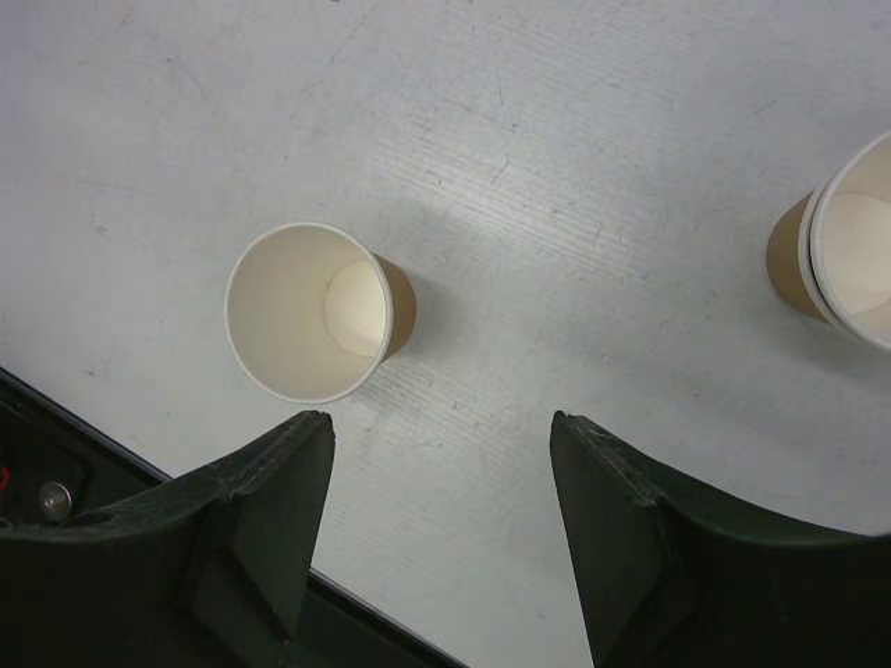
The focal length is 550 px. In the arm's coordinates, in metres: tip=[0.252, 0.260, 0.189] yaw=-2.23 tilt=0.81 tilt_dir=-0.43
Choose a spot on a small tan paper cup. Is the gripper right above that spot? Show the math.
Small tan paper cup: pixel (320, 309)
Spot straight below the gripper: (508, 337)
Offset right in the picture ≈ -0.120 m
Offset up in the picture ≈ 0.016 m
Picture right, in the arm's axes = (cos(yaw), sin(yaw)) = (cos(-2.23), sin(-2.23)) = (-0.612, -0.790)
Picture up, in the arm's axes = (-sin(yaw), cos(yaw)) = (0.790, -0.612)
Move = offset right * picture right + offset up * picture up = -0.120 * (-0.612, -0.790) + 0.016 * (0.790, -0.612) = (0.086, 0.085) m
New position = tip + move = (0.252, 0.260) + (0.086, 0.085) = (0.338, 0.345) m
Length of the move = sqrt(0.086^2 + 0.085^2) = 0.121 m
Lined up (within 0.02 m)? 0.121 >= 0.02, so no
